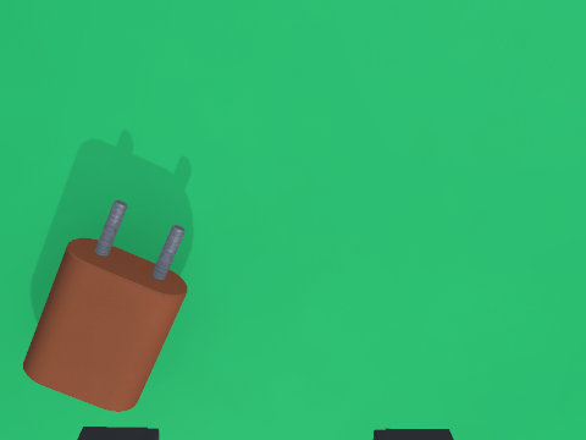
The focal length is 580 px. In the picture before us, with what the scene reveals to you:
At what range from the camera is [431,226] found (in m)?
0.191

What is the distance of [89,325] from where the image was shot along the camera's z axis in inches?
6.97

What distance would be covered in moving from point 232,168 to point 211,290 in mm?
43

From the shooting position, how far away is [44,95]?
17.5cm

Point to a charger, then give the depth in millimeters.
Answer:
[105,319], 177 millimeters

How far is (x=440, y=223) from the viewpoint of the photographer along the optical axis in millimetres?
191

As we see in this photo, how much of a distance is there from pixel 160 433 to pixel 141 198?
8.9 cm

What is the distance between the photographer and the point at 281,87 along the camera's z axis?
177 mm

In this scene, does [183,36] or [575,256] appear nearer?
[183,36]

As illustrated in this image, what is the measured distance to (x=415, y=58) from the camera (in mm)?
175

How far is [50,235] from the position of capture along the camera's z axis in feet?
0.618

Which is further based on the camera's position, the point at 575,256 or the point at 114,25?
the point at 575,256

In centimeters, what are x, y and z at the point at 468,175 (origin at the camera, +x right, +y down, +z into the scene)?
(5.5, -1.4, 18.6)

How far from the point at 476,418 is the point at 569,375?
35 millimetres

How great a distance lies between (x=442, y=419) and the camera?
213 millimetres

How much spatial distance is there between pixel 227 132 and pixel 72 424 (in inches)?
4.79

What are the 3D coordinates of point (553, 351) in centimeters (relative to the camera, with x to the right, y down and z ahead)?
(9.0, 4.5, 20.6)
